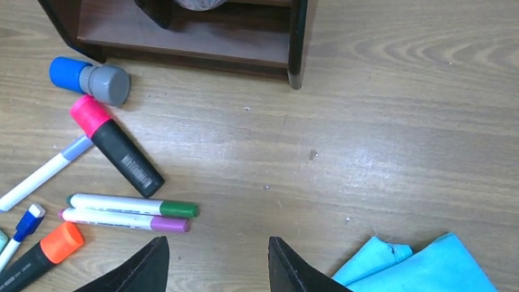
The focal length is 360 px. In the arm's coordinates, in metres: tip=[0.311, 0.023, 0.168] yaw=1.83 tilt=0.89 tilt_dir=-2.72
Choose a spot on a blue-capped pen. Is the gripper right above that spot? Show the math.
Blue-capped pen: pixel (34, 214)
Spot straight below the gripper: (262, 222)
Error right in the image ≈ -0.212 m
Error up in the image ≈ 0.009 m
Image right, in the arm's axes = (cos(yaw), sin(yaw)) = (cos(1.83), sin(1.83)) = (-0.256, 0.967)
Image up, in the arm's axes = (-sin(yaw), cos(yaw)) = (-0.967, -0.256)
Move = error right × image right + error up × image up = -0.212 × (-0.256, 0.967) + 0.009 × (-0.967, -0.256) = (0.046, -0.207) m
Goal = tip + move = (0.311, 0.023) + (0.046, -0.207) = (0.357, -0.184) m
Distance to move = √(0.046² + (-0.207)²) = 0.212 m
Lined up (within 0.02 m)? 0.212 ≥ 0.02, so no
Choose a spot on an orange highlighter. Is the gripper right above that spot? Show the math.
Orange highlighter: pixel (64, 239)
Spot straight below the gripper: (262, 222)
Error right in the image ≈ -0.178 m
Error up in the image ≈ -0.014 m
Image right, in the arm's axes = (cos(yaw), sin(yaw)) = (cos(1.83), sin(1.83)) = (-0.256, 0.967)
Image up, in the arm's axes = (-sin(yaw), cos(yaw)) = (-0.967, -0.256)
Move = error right × image right + error up × image up = -0.178 × (-0.256, 0.967) + (-0.014) × (-0.967, -0.256) = (0.059, -0.169) m
Goal = tip + move = (0.311, 0.023) + (0.059, -0.169) = (0.370, -0.146) m
Distance to move = √(0.059² + (-0.169)²) = 0.179 m
Lined up (within 0.02 m)? 0.179 ≥ 0.02, so no
